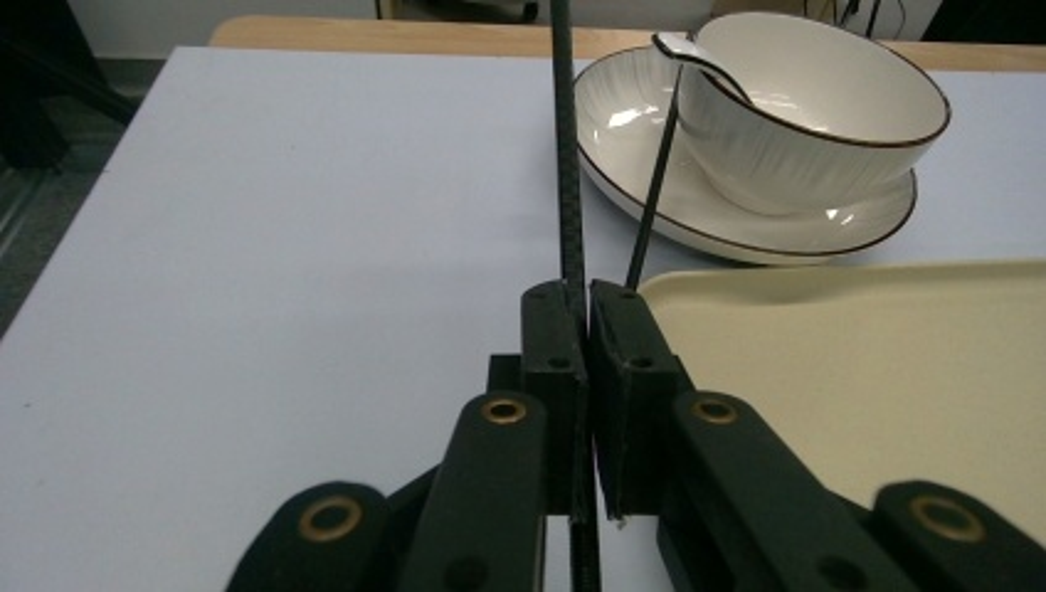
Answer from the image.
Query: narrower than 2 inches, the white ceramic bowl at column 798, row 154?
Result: no
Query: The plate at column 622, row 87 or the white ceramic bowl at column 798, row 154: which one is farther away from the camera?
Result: the plate
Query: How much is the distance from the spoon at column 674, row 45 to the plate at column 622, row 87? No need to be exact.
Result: about 5 inches
